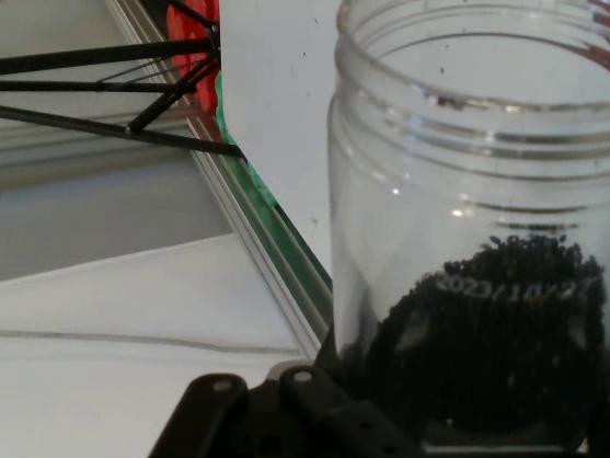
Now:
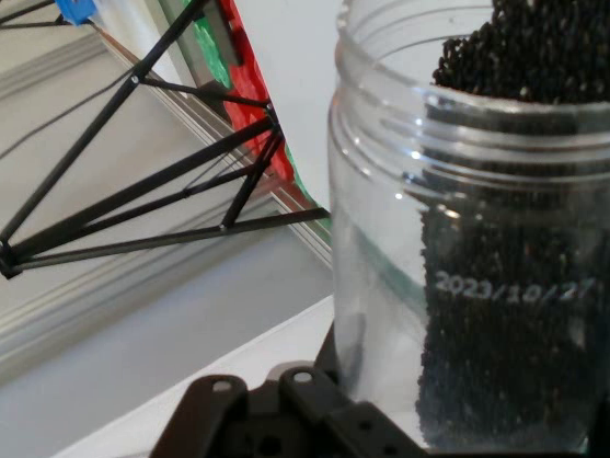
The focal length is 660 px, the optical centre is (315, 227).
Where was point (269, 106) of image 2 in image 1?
[215, 28]
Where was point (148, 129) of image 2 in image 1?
[77, 14]
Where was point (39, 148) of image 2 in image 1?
out of view
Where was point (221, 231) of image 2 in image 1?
[126, 134]
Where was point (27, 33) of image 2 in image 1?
out of view
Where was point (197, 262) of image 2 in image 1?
[87, 161]
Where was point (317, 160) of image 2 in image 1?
[246, 94]
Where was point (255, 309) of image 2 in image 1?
[133, 226]
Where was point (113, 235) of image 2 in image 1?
[5, 104]
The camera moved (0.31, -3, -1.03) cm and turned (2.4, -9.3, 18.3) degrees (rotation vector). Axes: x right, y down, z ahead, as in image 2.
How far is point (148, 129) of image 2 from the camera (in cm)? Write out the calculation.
Same point in image 1: (77, 14)
Lens distortion: small
Corrected for the turn = (77, 14) rotated by (-2.4, 9.3, -18.3) degrees = (146, 117)
Disparity in y = 117 - 129 = -12 px
Pixels from centre = 117 - 227 = -110 px
Depth = (focal length * move down - pixels from centre * move ahead) / disparity = (660 * (-3) - (-110) * (-1.03)) / (-12) = (-1980 - 113.3) / (-12) = -2093.3 / (-12) = 174.4 cm
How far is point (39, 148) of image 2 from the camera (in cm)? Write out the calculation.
Same point in image 1: out of view, so can't triangulate
Depth: about 184.0 cm
